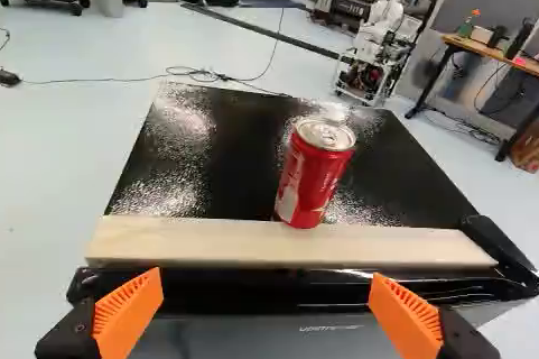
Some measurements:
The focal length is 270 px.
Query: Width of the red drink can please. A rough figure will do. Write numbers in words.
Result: five centimetres
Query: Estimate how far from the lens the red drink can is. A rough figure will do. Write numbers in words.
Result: twenty-four centimetres
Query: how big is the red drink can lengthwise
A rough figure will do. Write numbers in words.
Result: eleven centimetres
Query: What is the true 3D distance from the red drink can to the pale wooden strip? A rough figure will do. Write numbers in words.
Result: nine centimetres
